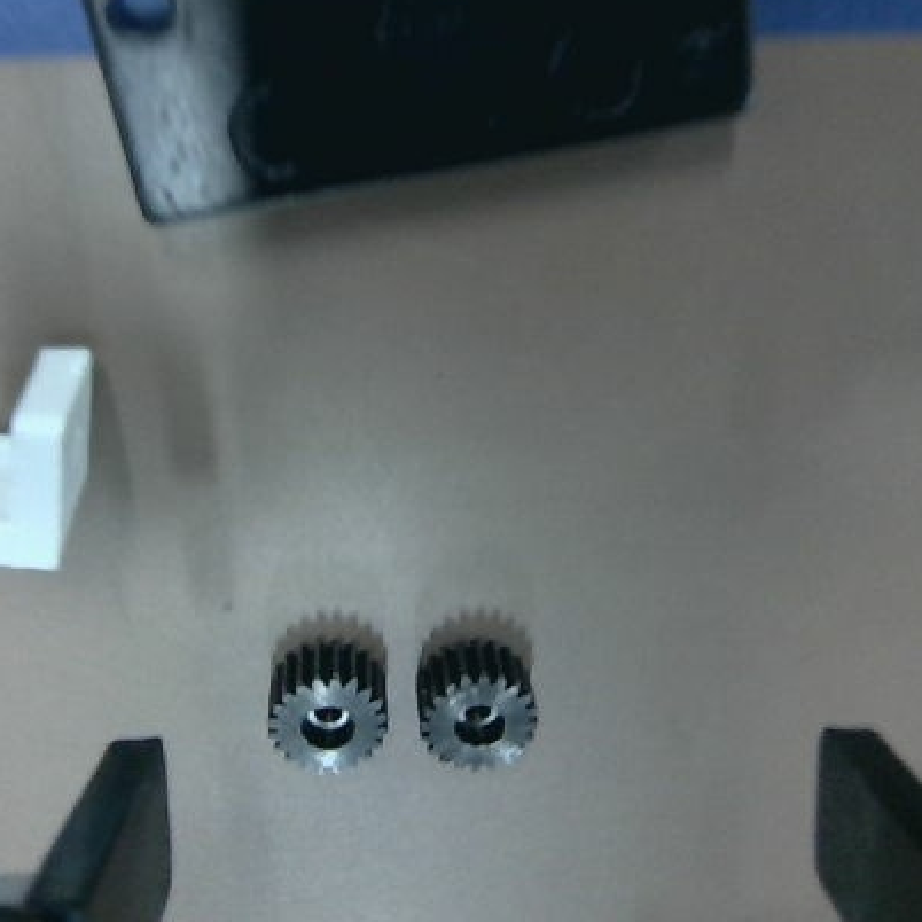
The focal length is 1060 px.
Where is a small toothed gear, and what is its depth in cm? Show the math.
Position in the image: (475, 698)
Edges: (470, 641), (484, 766)
Span in the image = sqrt((484 - 470)^2 + (766 - 641)^2) = 126 px
Actual span: about 2.3 cm
Depth = focal length * actual span / span in the image = 1060 * 2.3 / 126 = 19.3 cm
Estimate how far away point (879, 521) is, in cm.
19.3
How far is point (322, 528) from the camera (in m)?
0.186
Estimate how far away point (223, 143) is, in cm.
14.9
